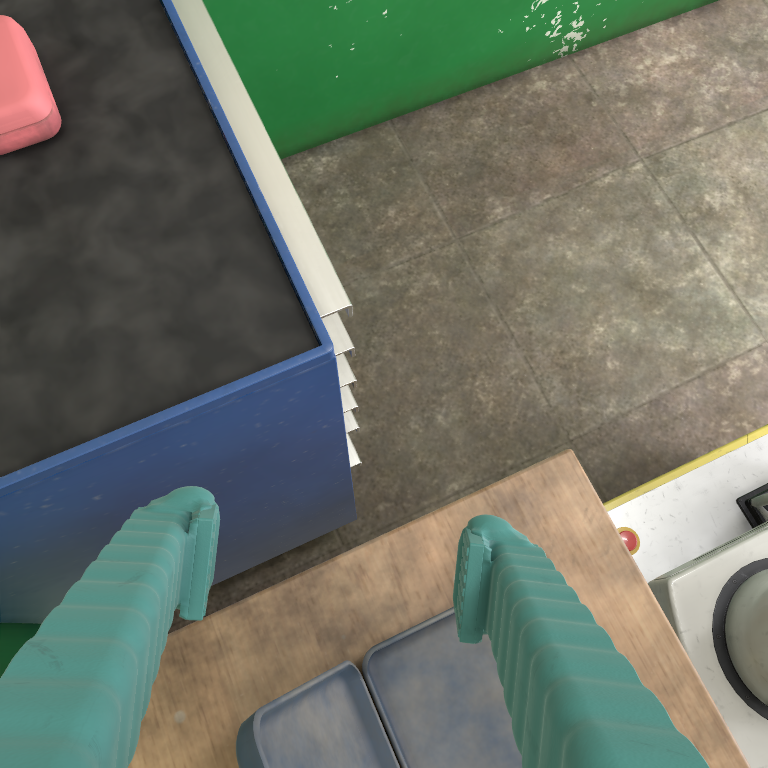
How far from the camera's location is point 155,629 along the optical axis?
0.17 m

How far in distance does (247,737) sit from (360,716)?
15.8 cm

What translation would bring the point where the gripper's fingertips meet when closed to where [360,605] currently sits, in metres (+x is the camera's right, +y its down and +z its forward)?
(0.001, 0.101, 0.257)

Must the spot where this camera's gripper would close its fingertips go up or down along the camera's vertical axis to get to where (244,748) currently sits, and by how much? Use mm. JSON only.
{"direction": "down", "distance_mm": 114}

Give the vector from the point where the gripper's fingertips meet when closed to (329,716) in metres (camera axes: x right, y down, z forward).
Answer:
(-0.017, 0.150, 0.176)

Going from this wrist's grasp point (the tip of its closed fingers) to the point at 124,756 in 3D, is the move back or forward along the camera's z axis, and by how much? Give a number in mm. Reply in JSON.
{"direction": "back", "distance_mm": 164}

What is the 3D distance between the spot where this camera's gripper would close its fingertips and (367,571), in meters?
0.28

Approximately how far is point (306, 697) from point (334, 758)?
4.3cm

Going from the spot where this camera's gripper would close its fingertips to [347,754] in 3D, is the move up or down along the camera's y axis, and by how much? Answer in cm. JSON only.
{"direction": "down", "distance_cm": 17.4}

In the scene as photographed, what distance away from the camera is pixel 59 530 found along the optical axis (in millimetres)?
623

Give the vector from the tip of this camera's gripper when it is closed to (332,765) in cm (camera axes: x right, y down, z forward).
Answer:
(-1.3, 16.8, 14.8)

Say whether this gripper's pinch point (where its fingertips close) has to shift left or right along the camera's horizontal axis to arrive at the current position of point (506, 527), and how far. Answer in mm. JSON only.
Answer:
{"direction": "right", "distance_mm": 71}

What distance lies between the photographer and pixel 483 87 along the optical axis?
1.83m

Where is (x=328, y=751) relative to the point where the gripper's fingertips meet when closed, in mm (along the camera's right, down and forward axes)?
(-16, 161, 152)

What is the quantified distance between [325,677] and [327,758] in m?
0.05

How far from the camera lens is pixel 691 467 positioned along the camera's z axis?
3.963 feet

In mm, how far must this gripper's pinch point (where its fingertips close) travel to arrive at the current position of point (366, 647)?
279

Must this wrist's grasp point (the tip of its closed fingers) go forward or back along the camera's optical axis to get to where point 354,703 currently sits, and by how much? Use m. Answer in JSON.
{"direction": "forward", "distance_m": 0.207}

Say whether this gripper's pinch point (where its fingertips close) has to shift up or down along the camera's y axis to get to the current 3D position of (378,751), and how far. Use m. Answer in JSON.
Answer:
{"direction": "down", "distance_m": 0.186}

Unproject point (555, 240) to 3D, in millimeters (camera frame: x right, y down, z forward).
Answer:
(415, -347, 1679)
